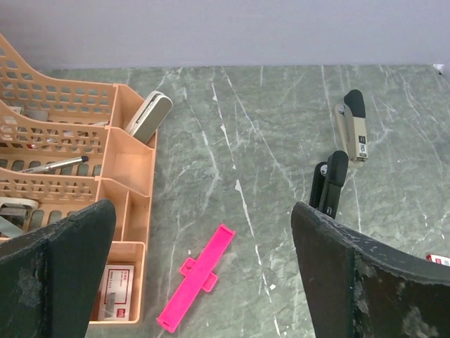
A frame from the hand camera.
The estimated length of the stapler near (350, 113) is 14.4 cm.
The stapler near (350, 113) lies at roughly 57.5 cm from the camera.
From where the picture was taken, the box near (117, 281) is about 38.7 cm away.
The distance of the box near (117, 281) from the stapler near (350, 113) is about 49.5 cm.
